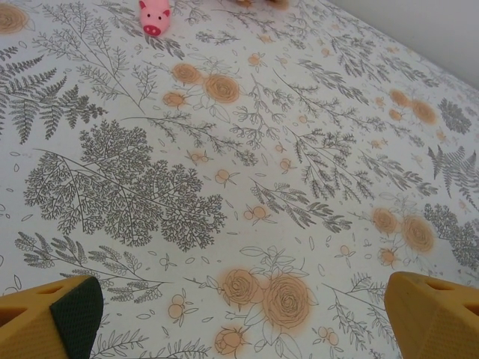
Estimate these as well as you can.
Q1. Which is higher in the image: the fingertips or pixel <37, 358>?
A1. The fingertips.

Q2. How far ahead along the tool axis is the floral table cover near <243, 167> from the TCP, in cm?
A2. About 19.2 cm.

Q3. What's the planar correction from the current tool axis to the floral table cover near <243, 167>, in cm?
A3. 0.3 cm right and 4.0 cm down.

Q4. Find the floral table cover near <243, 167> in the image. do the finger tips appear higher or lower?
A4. Lower.

